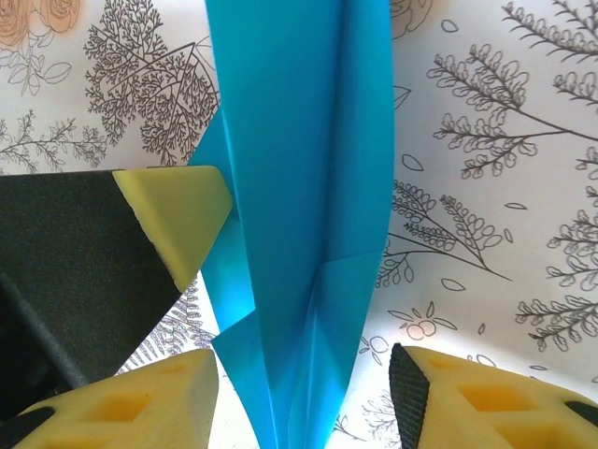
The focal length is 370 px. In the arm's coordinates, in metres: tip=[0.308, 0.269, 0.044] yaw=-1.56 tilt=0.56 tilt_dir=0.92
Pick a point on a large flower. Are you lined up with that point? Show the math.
Large flower: at (59, 14)
Going straight down, the gripper lands at: (337, 331)
Offset right in the image ≈ -0.133 m
Offset up in the image ≈ 0.123 m
Image right, in the arm's axes = (cos(yaw), sin(yaw)) = (cos(-1.56), sin(-1.56)) = (0.011, -1.000)
Image up, in the arm's axes = (-sin(yaw), cos(yaw)) = (1.000, 0.011)
Move = offset right × image right + offset up × image up = -0.133 × (0.011, -1.000) + 0.123 × (1.000, 0.011) = (0.122, 0.134) m
New position = tip + move = (0.308, 0.269) + (0.122, 0.134) = (0.430, 0.403) m
Distance to move = √(0.122² + 0.134²) = 0.181 m
Lined up (within 0.02 m)? 0.181 ≥ 0.02, so no
